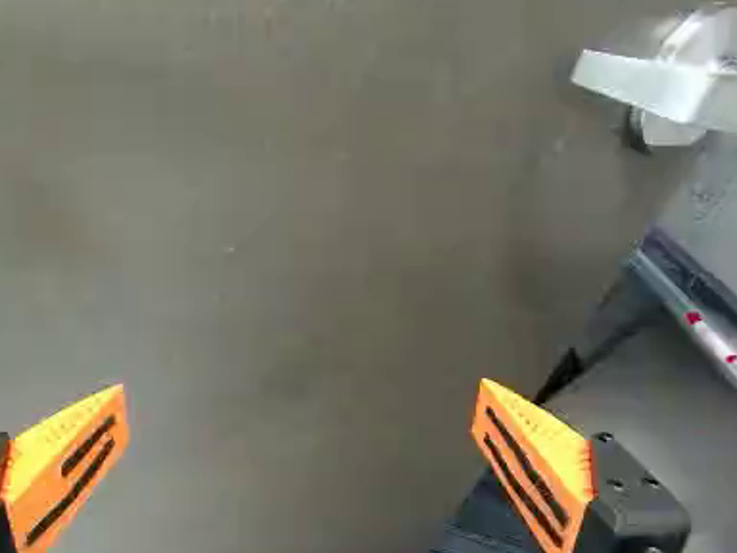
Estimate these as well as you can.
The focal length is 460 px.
What's the camera depth reading for the silver lever handle at column 709, row 91? Reply in plain English.

The silver lever handle at column 709, row 91 is at a depth of 232 mm.

How much farther away does pixel column 503, row 204 sit than pixel column 27, row 70? Reply in plain English.

Relative to the camera, pixel column 503, row 204 is deeper than pixel column 27, row 70 by 162 mm.

Going by depth from the camera, is pixel column 499, row 171 the nearer one relative to pixel column 626, row 308?

Yes.

